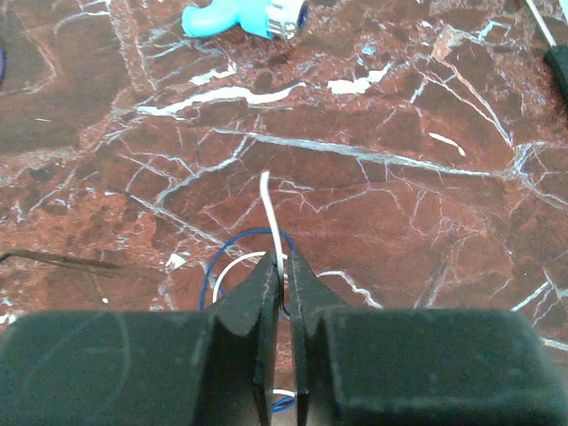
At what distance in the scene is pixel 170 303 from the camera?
0.229 m

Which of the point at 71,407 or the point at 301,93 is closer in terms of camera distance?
the point at 71,407

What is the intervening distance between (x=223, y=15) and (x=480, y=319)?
27.4 centimetres

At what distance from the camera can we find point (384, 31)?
28.0 centimetres

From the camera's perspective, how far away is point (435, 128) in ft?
0.875

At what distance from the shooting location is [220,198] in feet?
0.803

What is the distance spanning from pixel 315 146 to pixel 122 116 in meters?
0.142

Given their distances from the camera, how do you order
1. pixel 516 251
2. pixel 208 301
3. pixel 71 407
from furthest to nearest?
pixel 516 251, pixel 208 301, pixel 71 407

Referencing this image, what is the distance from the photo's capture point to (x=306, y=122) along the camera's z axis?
26.0cm

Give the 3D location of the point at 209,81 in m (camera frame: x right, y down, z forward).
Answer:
(-0.058, -0.101, 0.261)

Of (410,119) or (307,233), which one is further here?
(410,119)

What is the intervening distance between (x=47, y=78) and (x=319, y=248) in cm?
23.4

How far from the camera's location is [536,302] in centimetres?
24.6

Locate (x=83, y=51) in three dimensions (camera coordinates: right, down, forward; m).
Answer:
(-0.152, -0.124, 0.259)

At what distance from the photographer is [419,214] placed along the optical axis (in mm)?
252

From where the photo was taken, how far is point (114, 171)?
0.798 feet

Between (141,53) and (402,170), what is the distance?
0.216 m
